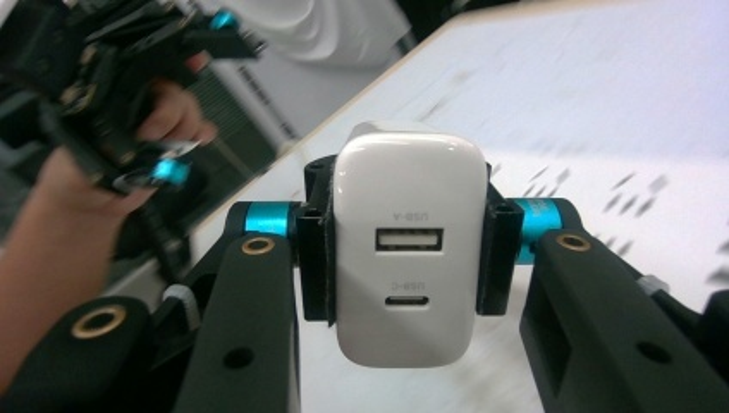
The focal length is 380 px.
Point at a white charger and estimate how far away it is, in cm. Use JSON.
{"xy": [411, 171], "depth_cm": 7.5}
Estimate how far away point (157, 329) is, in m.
0.062
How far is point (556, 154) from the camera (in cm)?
25.4
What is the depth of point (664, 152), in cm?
20.9
